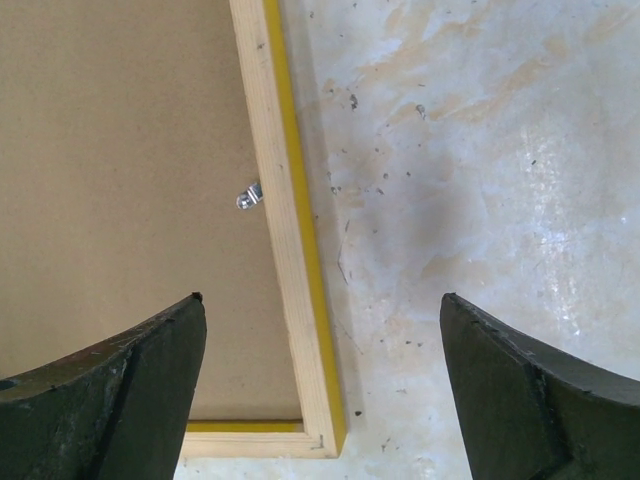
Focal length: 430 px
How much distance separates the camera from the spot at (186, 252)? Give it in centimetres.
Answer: 22.6 cm.
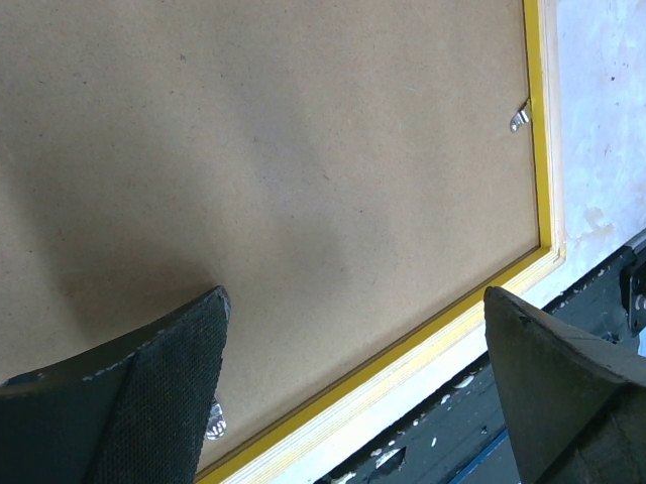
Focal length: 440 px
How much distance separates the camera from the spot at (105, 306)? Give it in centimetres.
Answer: 14.5 cm.
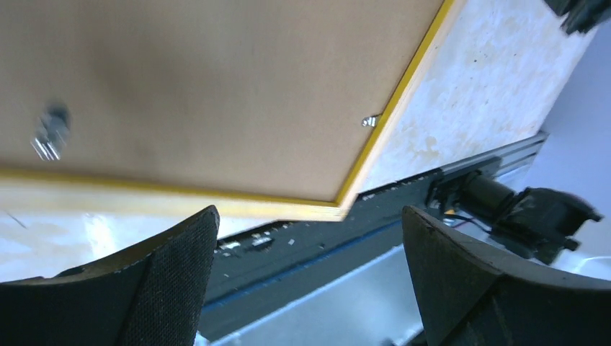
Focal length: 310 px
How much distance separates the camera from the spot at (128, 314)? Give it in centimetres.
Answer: 7.4 cm.
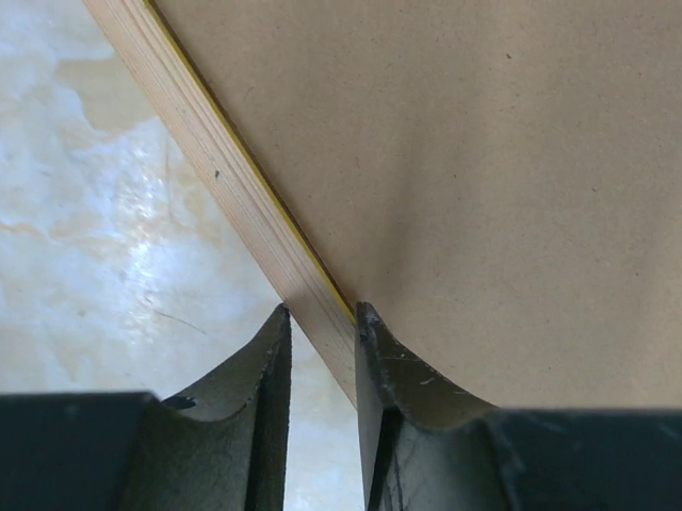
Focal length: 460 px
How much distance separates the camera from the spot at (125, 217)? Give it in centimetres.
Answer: 15.9 cm.
